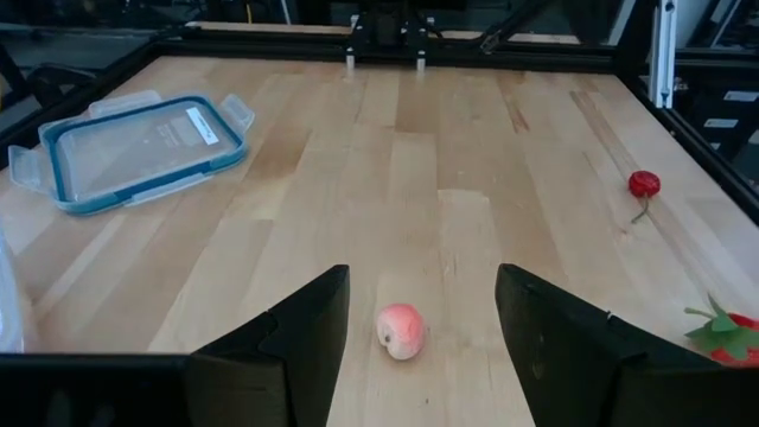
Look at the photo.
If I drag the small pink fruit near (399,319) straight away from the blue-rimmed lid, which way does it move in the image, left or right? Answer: right
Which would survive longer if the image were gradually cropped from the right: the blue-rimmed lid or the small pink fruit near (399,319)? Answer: the blue-rimmed lid
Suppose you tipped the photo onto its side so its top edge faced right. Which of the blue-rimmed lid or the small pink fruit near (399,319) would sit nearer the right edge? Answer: the blue-rimmed lid
